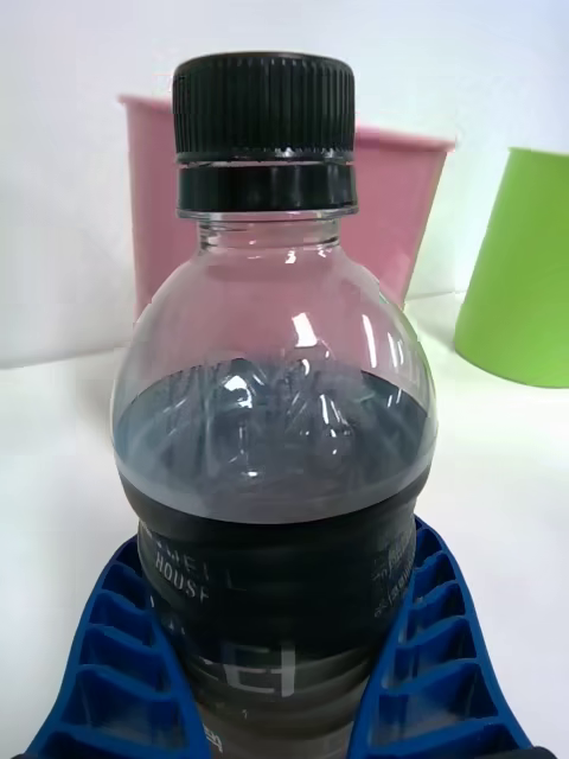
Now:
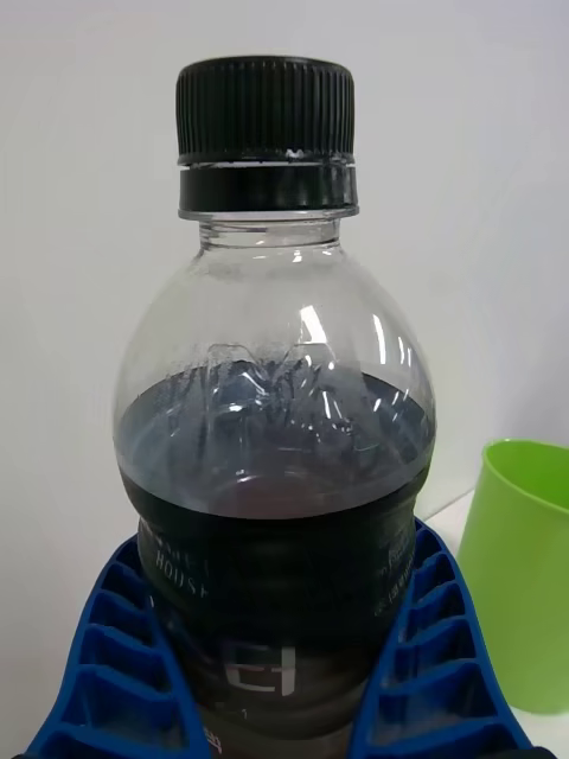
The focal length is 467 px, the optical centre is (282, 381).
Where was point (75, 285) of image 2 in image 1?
out of view
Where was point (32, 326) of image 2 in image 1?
out of view
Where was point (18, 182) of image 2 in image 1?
out of view
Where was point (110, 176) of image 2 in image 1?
out of view
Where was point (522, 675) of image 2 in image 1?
[521, 344]
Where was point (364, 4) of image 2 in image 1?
out of view
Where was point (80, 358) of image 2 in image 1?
out of view
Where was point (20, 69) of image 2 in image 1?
out of view
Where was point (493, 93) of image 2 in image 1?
out of view
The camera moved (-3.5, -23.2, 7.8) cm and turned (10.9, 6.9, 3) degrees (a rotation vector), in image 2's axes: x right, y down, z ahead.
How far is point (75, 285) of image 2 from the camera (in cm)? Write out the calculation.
Same point in image 1: out of view, so can't triangulate
Estimated depth ≈ 26.9 cm
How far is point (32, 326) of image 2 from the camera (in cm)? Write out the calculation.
Same point in image 1: out of view, so can't triangulate
Estimated depth ≈ 26.2 cm
